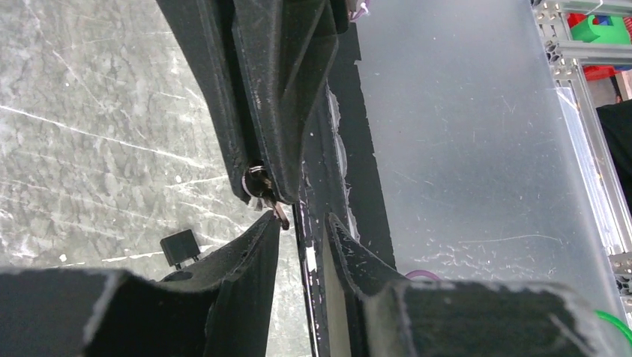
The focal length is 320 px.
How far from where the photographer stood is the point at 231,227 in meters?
0.39

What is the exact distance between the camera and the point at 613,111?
32.20 inches

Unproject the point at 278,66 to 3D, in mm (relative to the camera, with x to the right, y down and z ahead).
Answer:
(-12, -37, 105)

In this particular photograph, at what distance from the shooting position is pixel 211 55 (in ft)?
0.33

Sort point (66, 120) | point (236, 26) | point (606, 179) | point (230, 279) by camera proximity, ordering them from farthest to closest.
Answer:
1. point (606, 179)
2. point (66, 120)
3. point (236, 26)
4. point (230, 279)

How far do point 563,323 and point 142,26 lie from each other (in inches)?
20.07

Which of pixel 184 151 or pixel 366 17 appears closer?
pixel 184 151

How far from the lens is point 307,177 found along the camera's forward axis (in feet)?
1.41

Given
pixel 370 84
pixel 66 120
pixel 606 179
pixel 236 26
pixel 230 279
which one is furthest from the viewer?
pixel 606 179

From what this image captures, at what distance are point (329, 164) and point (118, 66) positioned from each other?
0.29 m

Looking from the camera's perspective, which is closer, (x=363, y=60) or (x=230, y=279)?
(x=230, y=279)

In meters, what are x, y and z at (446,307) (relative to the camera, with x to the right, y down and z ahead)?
(0.013, 0.013, 0.032)

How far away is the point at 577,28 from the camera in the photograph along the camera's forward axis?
0.64m

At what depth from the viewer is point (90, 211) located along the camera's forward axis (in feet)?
1.17

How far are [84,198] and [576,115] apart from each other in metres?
0.78

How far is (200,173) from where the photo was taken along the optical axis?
1.302 feet

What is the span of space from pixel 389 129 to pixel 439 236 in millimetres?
168

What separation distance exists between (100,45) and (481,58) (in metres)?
0.58

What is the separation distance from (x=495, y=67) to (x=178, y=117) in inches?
20.57

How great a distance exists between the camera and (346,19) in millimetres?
143

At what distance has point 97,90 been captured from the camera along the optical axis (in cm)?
38.8

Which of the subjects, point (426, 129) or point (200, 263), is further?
point (426, 129)

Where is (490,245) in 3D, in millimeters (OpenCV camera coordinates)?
(258, 100, 475)
